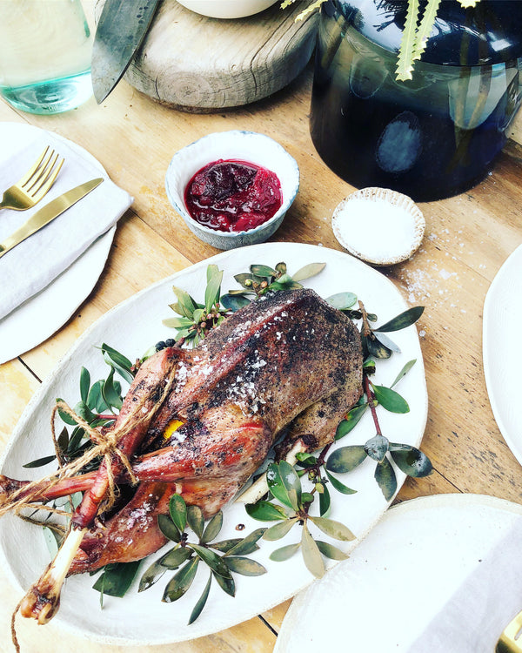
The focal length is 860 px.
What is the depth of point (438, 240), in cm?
84.1
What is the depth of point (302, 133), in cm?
90.4
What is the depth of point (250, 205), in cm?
79.6
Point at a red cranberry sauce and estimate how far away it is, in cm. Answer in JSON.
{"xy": [233, 195], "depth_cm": 80.2}
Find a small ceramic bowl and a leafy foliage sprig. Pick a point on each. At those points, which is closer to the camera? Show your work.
Small ceramic bowl: at (240, 151), depth ~ 81.8 cm
Leafy foliage sprig: at (200, 555), depth ~ 65.6 cm
Comparison: 65.6 < 81.8
Closer: leafy foliage sprig
